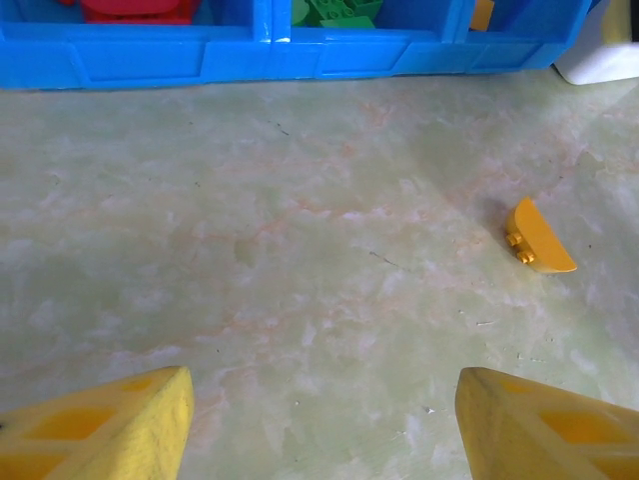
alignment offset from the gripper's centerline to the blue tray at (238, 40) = left: 5.6 cm and up: 6.2 cm
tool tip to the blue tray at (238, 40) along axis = 20.1 cm
